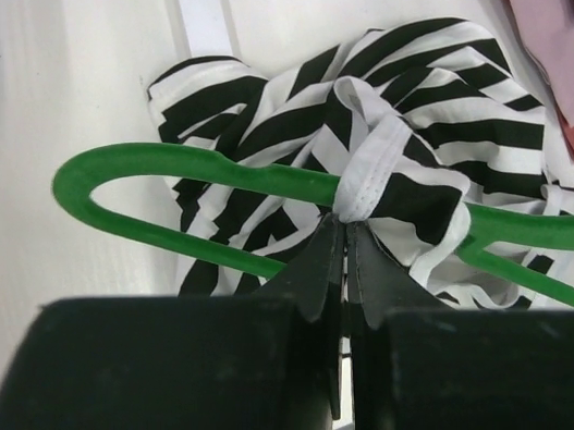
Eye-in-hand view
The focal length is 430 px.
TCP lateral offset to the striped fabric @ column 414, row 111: 5.2 cm to the right
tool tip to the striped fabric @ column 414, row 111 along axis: 16.3 cm
